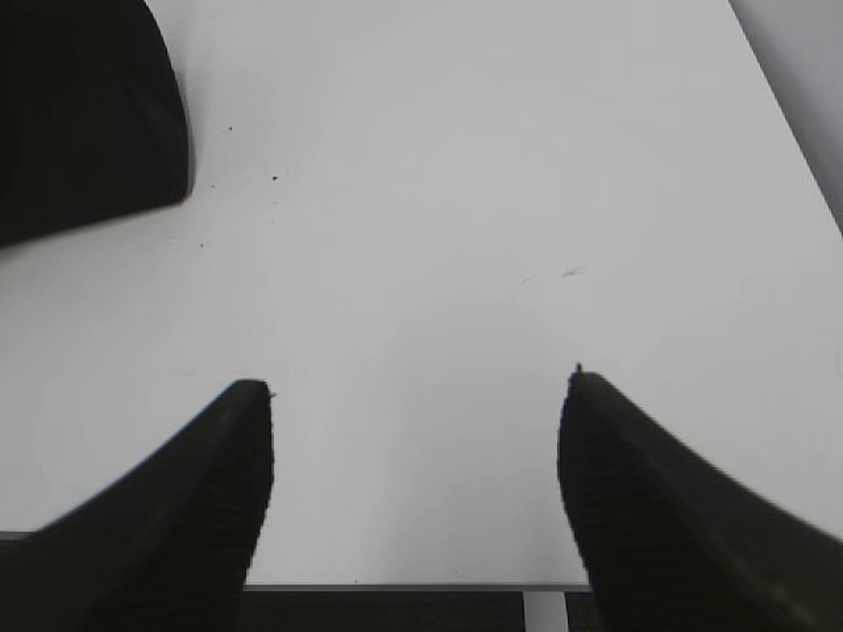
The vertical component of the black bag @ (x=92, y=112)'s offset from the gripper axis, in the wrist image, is 1.0 cm up.
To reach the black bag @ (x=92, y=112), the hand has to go left.
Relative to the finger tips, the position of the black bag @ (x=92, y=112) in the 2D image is higher.
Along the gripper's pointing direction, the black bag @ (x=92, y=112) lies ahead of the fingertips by 30.2 cm.
